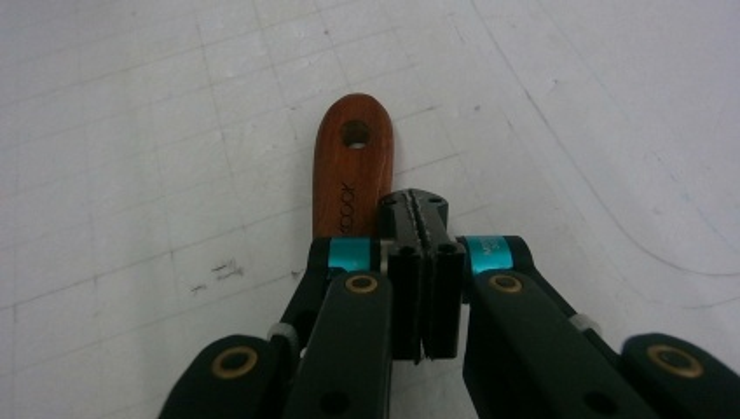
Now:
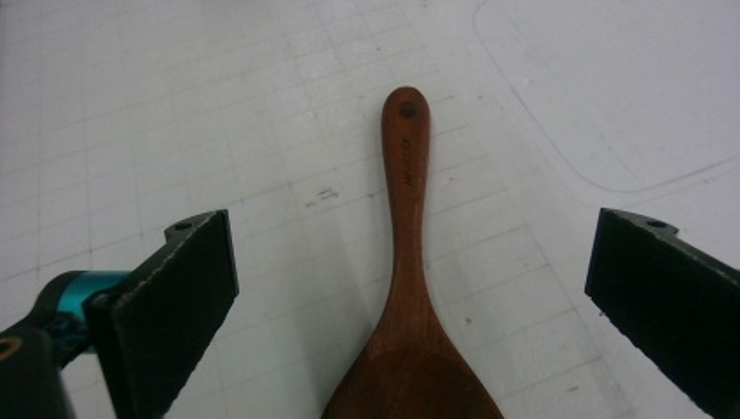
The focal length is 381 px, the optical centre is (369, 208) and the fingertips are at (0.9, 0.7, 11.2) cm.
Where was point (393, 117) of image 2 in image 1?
[331, 147]
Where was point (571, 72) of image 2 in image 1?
[620, 68]
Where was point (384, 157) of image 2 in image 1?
[313, 214]
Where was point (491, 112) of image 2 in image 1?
[493, 133]
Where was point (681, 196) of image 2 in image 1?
out of view
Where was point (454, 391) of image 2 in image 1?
out of view
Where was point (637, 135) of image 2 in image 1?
[733, 174]
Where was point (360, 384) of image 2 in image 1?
out of view
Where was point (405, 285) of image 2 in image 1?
out of view
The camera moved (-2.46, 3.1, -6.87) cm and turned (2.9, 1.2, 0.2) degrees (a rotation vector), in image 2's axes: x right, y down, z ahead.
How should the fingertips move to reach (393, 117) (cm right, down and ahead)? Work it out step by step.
Same point in image 1: (331, 147)
Lens distortion: small
Without the rotation = (331, 147) rotated by (-2.9, -1.2, -0.2) degrees = (323, 167)
Parallax in x = 323 - 393 = -70 px
Pixels from centre = 323 - 369 = -46 px
Depth = (focal length * move right - pixels from centre * move ahead) / parallax = (381 * (-2.46) - (-46) * (-6.87)) / (-70) = (-937.26 - 316.02) / (-70) = -1253.28 / (-70) = 17.9 cm
Right of the camera = (x - centre x) * depth / focal length = (393 - 369) * 17.9 / 381 = 1.1 cm
Down from the camera = (y - centre y) * depth / focal length = (117 - 208) * 17.9 / 381 = -4.3 cm
Offset = (right, down, depth) - fingertips = (1.1, -4.3, 17.9) - (0.9, 0.7, 11.2) = (0.2, -5.0, 6.7) cm
Would the fingertips close on that exact spot? no
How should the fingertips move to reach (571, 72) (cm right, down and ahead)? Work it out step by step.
Same point in image 1: (620, 68)
Lens distortion: small
Without the rotation = (620, 68) rotated by (-2.9, -1.2, -0.2) degrees = (604, 90)
Parallax in x = 604 - 571 = 33 px
Pixels from centre = 604 - 369 = 235 px
Depth = (focal length * move right - pixels from centre * move ahead) / parallax = (381 * (-2.46) - 235 * (-6.87)) / 33 = (-937.26 - (-1614.45)) / 33 = 677.19 / 33 = 20.5 cm
Right of the camera = (x - centre x) * depth / focal length = (571 - 369) * 20.5 / 381 = 10.9 cm
Down from the camera = (y - centre y) * depth / focal length = (72 - 208) * 20.5 / 381 = -7.3 cm
Offset = (right, down, depth) - fingertips = (10.9, -7.3, 20.5) - (0.9, 0.7, 11.2) = (10.0, -8.0, 9.3) cm
Would the fingertips close on that exact spot? no
